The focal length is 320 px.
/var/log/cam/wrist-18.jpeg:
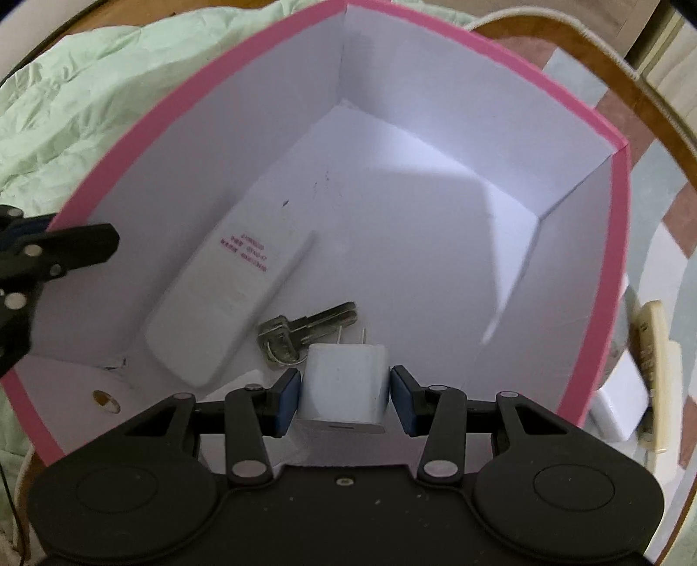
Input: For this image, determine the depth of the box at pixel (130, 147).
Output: 0.103 meters
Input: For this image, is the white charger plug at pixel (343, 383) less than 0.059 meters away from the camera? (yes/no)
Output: no
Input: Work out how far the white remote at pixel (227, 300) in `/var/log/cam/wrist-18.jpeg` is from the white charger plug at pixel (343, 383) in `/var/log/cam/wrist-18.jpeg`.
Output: 0.089 meters
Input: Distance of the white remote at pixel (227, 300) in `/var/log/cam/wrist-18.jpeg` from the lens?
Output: 0.178 meters
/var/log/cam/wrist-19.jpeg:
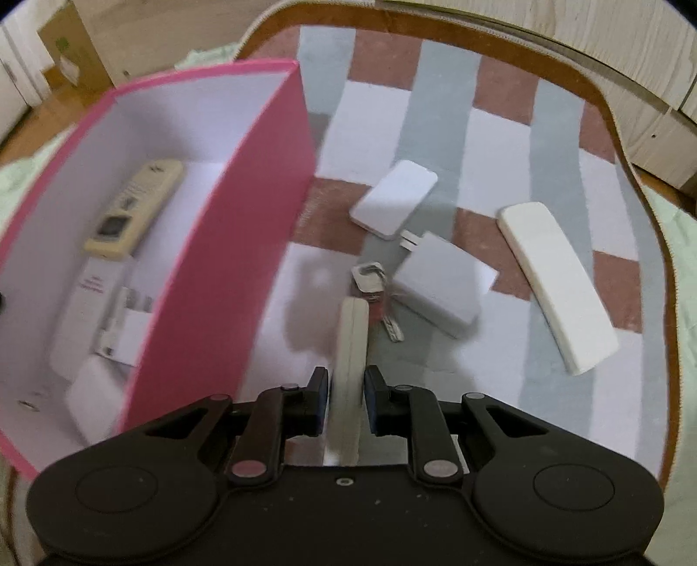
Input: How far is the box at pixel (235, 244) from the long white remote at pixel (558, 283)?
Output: 0.211 meters
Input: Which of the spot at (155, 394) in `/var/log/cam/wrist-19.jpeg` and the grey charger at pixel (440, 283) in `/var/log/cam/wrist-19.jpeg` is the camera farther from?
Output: the grey charger at pixel (440, 283) in `/var/log/cam/wrist-19.jpeg`
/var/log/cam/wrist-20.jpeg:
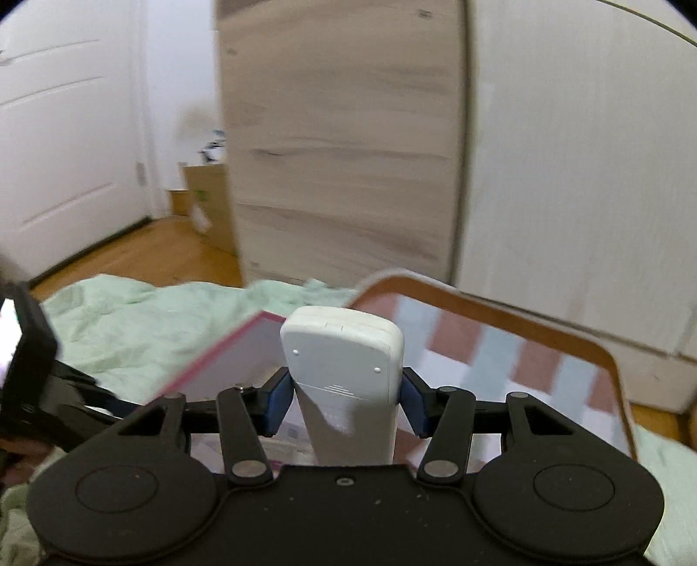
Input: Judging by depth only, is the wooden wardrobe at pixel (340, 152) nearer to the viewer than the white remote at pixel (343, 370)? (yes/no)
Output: no
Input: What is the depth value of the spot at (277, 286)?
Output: 0.624 meters
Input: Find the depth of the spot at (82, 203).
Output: 0.940 meters
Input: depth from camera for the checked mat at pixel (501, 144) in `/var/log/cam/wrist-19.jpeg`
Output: 0.266 meters
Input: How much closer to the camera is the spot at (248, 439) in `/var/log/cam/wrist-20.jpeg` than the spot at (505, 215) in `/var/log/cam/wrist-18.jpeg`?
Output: 0.148 meters
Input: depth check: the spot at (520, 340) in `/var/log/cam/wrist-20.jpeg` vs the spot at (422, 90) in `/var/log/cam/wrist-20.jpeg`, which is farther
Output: the spot at (520, 340) in `/var/log/cam/wrist-20.jpeg`
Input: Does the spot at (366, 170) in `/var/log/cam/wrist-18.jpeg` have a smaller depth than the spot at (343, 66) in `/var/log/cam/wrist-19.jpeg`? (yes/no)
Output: yes
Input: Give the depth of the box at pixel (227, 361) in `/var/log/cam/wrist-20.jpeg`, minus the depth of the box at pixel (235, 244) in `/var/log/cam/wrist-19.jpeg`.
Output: 0.232 meters
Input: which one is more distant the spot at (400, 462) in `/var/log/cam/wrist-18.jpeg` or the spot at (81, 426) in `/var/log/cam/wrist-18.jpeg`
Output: the spot at (400, 462) in `/var/log/cam/wrist-18.jpeg`
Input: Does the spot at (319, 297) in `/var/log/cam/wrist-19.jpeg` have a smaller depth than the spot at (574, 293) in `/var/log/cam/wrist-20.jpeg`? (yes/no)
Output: yes
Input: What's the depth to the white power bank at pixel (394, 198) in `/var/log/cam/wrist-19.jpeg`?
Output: 0.242 meters
